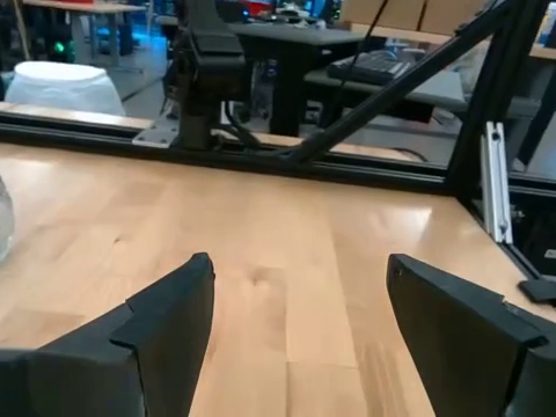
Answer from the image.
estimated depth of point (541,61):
232.6 centimeters
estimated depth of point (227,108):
52.1 centimeters
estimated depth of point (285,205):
44.2 centimeters
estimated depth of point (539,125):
280.4 centimeters
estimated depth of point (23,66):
202.3 centimeters
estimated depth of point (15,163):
45.2 centimeters
